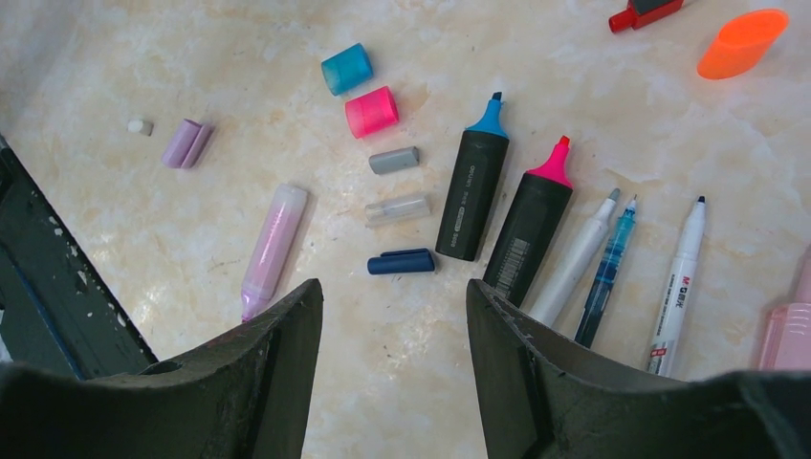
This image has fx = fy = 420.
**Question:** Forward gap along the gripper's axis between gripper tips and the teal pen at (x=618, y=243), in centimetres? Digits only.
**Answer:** 5.1

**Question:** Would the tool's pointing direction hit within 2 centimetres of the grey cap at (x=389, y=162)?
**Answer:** no

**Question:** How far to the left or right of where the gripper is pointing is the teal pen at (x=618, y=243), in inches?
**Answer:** right by 4.4

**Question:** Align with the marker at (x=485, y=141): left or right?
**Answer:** right

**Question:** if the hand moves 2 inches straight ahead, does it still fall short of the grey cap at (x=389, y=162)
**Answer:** yes

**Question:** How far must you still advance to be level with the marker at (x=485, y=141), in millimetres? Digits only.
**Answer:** 110

